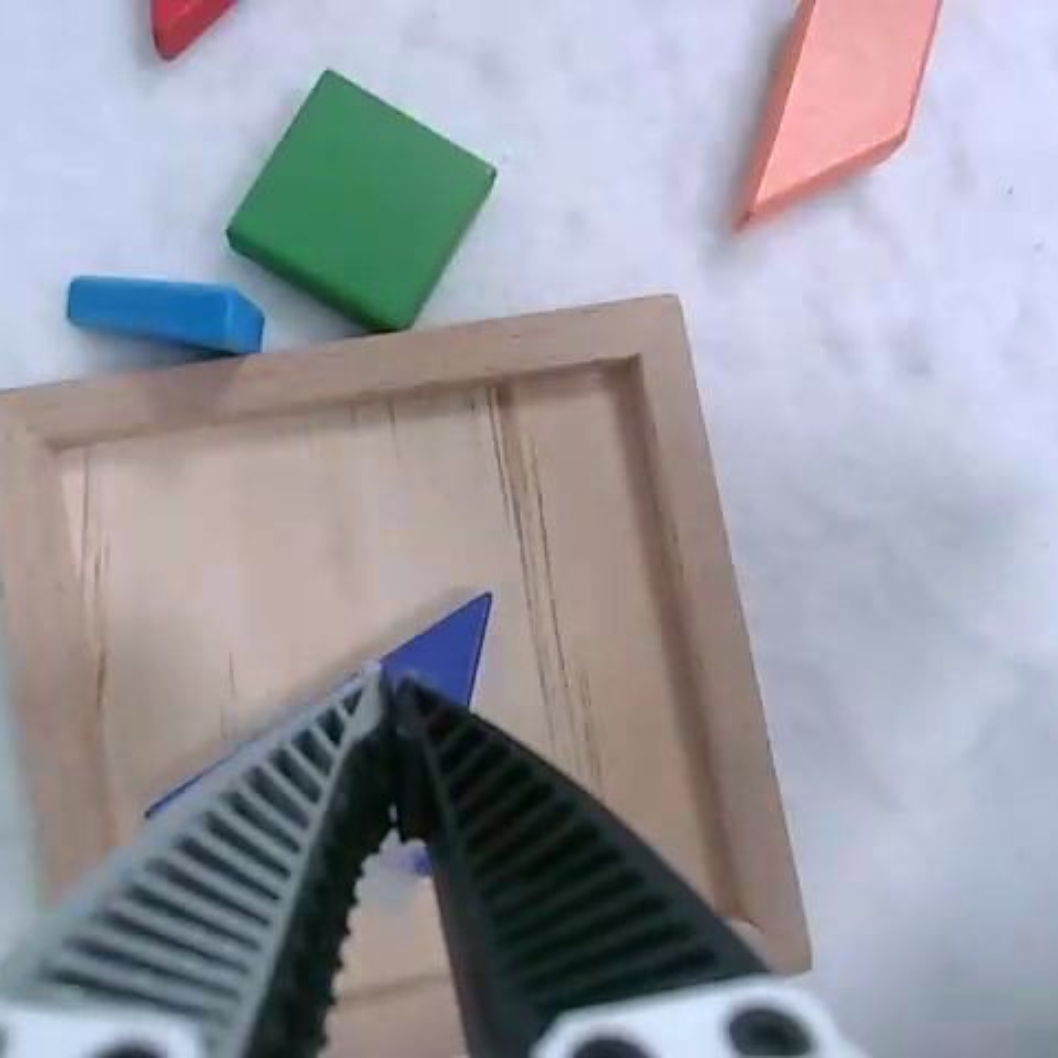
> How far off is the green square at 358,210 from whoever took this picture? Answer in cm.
17.4cm
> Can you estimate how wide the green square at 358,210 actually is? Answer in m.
0.035m
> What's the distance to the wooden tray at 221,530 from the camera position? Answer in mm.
174mm
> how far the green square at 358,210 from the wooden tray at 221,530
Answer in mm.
61mm
